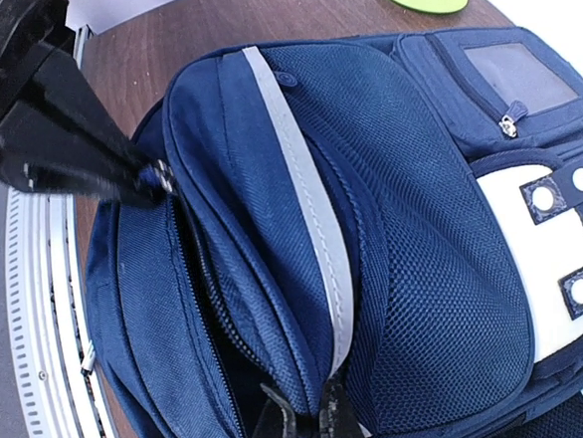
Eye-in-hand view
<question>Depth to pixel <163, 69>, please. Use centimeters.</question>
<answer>approximately 42.1 cm</answer>
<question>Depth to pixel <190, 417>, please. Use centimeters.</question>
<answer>approximately 11.9 cm</answer>
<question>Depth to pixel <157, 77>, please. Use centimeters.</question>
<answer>approximately 41.6 cm</answer>
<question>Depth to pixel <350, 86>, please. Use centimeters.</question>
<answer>approximately 18.7 cm</answer>
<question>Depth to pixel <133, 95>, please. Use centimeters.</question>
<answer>approximately 40.9 cm</answer>
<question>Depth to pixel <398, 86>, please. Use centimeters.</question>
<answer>approximately 18.8 cm</answer>
